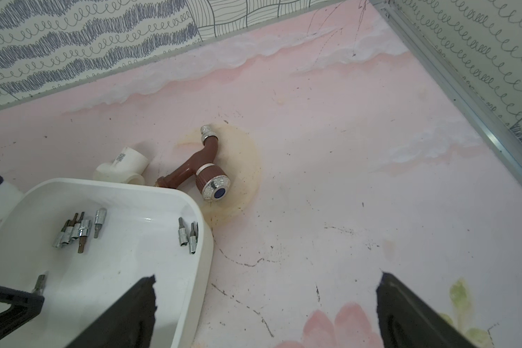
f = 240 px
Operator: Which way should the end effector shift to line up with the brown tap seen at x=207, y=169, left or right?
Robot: left
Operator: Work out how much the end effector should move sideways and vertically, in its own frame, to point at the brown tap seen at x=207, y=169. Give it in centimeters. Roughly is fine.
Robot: left by 7 centimeters; down by 6 centimeters
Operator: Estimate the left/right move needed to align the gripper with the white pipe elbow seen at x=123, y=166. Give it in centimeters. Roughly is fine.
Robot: left by 19 centimeters
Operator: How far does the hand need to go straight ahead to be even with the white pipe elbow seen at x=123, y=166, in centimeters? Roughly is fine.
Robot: 21 centimeters
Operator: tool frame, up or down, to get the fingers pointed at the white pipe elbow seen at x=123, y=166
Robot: down
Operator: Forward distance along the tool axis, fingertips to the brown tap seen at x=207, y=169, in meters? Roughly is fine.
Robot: 0.19 meters
